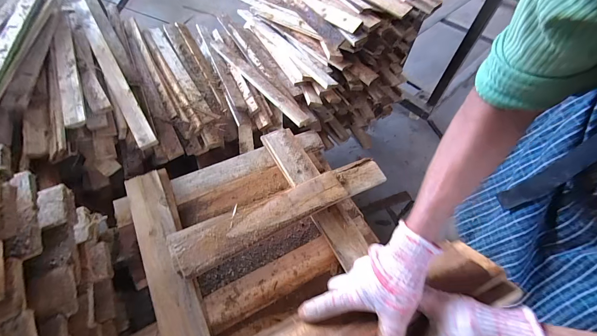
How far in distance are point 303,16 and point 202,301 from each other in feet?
2.807

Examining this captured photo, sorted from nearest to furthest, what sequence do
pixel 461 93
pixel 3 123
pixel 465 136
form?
pixel 465 136 → pixel 3 123 → pixel 461 93

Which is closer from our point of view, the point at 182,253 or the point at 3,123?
the point at 182,253

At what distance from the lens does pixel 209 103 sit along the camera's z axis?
2.708ft

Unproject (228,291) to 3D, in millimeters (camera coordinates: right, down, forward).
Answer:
(-138, 241, 537)

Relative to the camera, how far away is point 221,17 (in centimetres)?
110.4

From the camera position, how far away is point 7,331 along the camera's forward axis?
306mm

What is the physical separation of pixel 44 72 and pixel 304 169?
0.691m

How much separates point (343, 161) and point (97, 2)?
1150 mm

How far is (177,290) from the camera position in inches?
20.19

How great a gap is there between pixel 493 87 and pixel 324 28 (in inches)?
24.11

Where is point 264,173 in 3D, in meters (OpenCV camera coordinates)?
(-0.086, 0.013, 0.692)

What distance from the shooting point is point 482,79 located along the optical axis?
0.310 m

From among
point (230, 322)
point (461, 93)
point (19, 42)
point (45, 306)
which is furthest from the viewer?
point (461, 93)

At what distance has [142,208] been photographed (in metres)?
0.579

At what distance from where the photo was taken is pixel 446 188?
32.2cm

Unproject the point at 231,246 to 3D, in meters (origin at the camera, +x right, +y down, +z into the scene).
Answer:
(-0.129, 0.150, 0.525)

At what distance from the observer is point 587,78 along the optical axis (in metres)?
0.254

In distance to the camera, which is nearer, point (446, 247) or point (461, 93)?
point (446, 247)

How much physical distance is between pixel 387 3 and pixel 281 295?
0.811 meters

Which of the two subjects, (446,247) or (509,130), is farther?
(446,247)

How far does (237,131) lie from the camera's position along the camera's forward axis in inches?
33.48

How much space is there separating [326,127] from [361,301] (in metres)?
0.731
